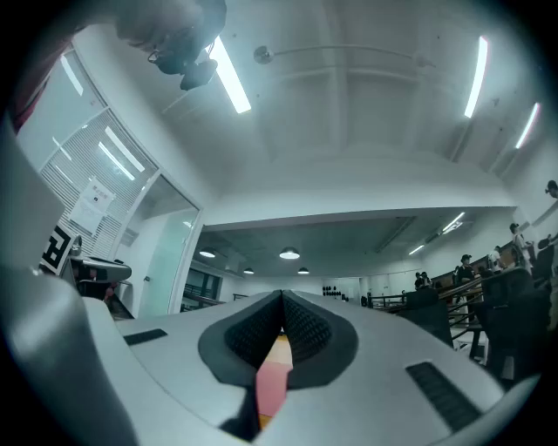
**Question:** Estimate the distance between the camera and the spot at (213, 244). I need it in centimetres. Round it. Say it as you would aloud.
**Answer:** Four hundred eighty-four centimetres

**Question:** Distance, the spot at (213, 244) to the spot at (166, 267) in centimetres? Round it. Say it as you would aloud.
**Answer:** Three hundred twenty-five centimetres

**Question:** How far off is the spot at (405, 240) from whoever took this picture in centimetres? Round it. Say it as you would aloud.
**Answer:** Four hundred twenty-six centimetres

